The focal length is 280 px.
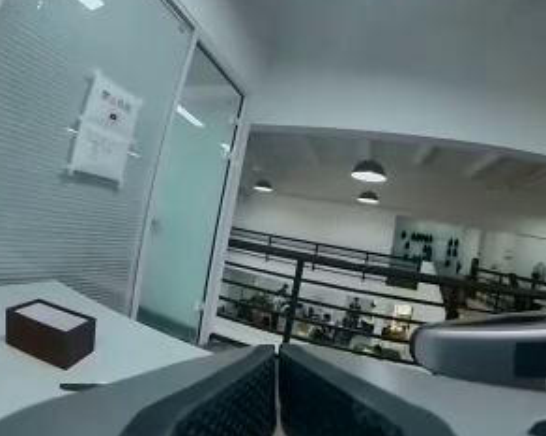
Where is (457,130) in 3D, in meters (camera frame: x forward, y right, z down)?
(2.140, 1.608, -0.761)

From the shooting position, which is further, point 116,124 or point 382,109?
point 382,109

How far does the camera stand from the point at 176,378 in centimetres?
7.6

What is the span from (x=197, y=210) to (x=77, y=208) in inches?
46.69

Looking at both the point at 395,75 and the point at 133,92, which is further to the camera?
the point at 395,75

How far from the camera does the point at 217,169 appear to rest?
2469 millimetres

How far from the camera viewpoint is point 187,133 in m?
1.985

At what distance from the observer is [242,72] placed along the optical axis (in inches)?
92.57

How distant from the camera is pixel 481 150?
215.2 centimetres

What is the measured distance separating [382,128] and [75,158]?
229.8 cm

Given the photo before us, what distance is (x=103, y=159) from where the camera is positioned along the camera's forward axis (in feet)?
4.051

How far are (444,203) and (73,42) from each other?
5.266 metres

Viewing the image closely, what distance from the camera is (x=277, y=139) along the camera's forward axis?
4.750 m

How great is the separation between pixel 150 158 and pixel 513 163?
5594 mm

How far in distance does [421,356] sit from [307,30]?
3.257 metres

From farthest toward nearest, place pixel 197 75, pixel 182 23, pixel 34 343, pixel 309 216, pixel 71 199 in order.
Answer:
pixel 309 216
pixel 197 75
pixel 182 23
pixel 71 199
pixel 34 343

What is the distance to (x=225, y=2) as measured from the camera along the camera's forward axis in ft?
6.194

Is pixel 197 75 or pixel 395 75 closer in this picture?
pixel 197 75

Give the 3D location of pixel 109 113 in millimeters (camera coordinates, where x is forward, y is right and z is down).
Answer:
(1210, -796, -507)

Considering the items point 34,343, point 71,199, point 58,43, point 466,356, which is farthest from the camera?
point 71,199

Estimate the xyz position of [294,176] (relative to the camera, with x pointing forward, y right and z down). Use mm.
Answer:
(5068, 390, -750)

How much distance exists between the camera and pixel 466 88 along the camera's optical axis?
2136 mm

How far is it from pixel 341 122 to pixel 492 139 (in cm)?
136.8
